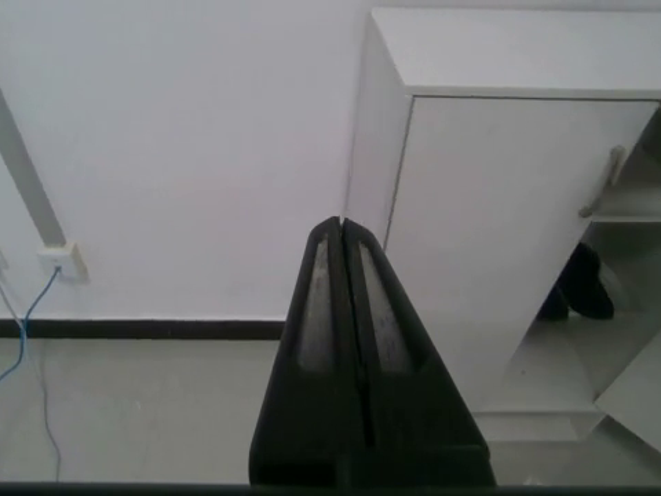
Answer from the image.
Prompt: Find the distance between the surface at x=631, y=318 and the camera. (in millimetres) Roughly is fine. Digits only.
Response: 844

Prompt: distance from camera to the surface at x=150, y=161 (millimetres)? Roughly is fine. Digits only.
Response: 783

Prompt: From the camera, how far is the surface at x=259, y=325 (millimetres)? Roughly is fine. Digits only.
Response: 1108

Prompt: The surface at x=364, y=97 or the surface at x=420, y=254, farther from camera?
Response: surface at x=364, y=97

